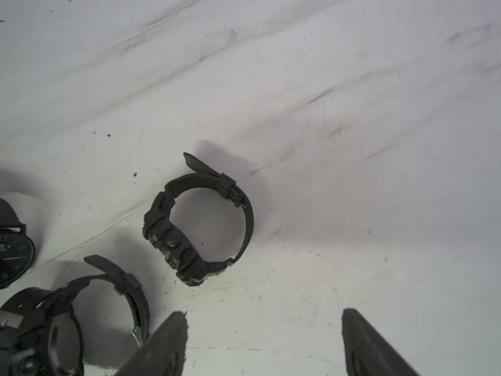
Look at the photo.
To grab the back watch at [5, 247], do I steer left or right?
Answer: left
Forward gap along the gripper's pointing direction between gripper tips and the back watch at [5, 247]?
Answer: ~0.06m
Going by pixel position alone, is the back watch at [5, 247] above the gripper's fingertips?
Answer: yes
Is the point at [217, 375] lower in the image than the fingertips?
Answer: yes
